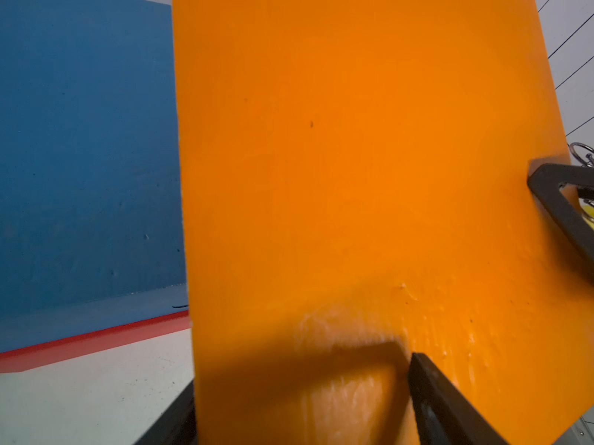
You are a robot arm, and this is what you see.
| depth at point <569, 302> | 0.142 m |
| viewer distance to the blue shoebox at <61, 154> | 0.204 m |
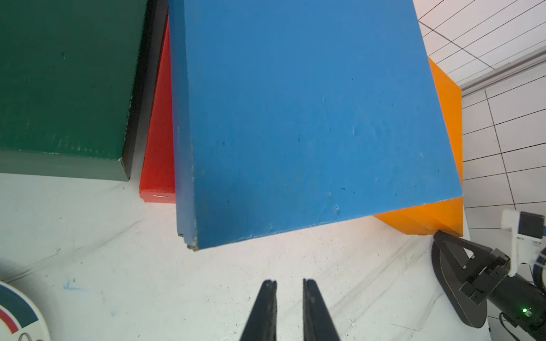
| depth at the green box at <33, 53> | 0.189 m |
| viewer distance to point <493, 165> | 0.671 m |
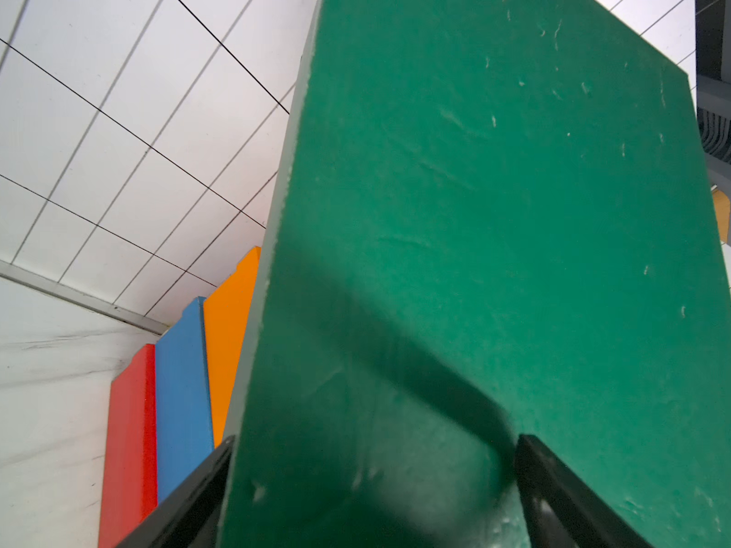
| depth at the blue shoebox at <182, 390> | 0.394 m |
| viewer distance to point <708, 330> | 0.147 m |
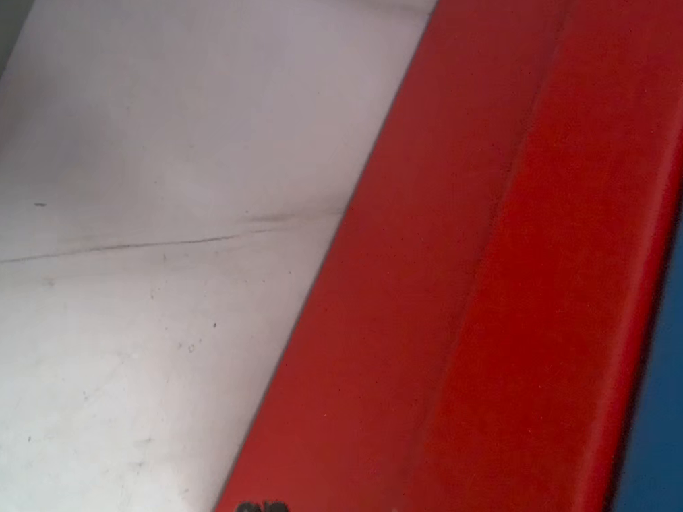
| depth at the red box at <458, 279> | 0.150 m |
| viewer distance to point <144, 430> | 0.152 m |
